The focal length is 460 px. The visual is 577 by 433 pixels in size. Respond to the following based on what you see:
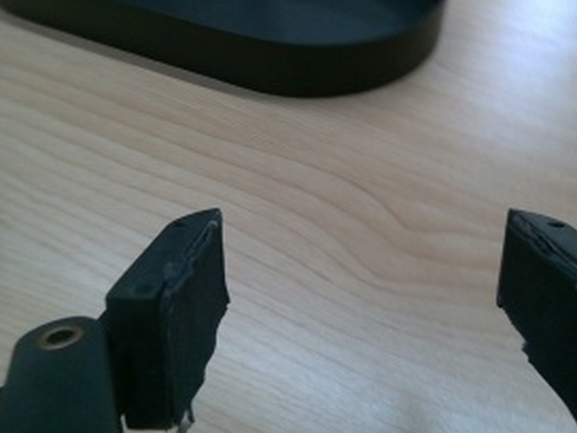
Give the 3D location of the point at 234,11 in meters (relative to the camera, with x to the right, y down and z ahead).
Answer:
(-0.031, -0.119, 0.269)

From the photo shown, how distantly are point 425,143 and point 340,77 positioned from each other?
5.0 centimetres

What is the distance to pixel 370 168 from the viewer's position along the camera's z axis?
196 millimetres

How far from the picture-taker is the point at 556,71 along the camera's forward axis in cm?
23.1

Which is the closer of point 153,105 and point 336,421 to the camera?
point 336,421

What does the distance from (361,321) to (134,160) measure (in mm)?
119

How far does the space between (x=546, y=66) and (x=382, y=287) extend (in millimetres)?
163

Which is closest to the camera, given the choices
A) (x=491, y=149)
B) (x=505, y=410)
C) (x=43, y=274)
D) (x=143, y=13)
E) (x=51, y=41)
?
(x=505, y=410)

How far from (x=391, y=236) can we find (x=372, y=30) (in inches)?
5.40

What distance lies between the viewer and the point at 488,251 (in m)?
0.170

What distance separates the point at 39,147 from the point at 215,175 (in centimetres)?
8.1

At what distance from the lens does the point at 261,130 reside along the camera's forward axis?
0.212 meters

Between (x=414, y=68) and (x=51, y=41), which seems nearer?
(x=414, y=68)

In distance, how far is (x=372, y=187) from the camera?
0.624 feet

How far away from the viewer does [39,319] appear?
0.162 m

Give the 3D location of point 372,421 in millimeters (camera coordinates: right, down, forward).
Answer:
(26, 62, 138)

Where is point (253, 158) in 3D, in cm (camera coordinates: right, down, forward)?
(-1.5, -2.5, 20.2)

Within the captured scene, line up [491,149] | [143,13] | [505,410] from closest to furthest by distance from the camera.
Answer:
1. [505,410]
2. [491,149]
3. [143,13]

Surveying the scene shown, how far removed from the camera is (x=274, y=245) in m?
0.175

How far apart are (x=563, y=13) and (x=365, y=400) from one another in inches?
10.17

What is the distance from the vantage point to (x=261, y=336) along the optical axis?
0.508 ft

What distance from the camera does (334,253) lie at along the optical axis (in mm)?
172

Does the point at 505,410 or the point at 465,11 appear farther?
the point at 465,11
